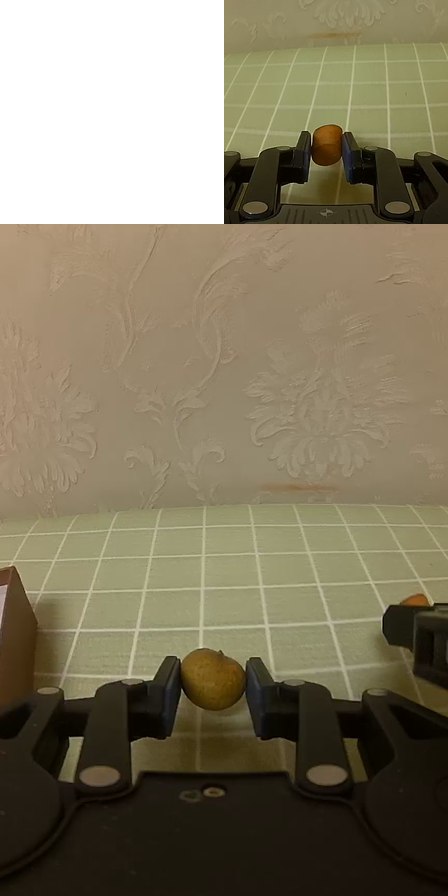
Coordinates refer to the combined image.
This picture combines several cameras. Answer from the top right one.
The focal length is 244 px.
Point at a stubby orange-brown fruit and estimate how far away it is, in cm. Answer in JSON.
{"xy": [326, 145], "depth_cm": 12.3}
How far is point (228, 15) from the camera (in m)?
0.335
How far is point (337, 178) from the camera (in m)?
0.175
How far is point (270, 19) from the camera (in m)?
0.332
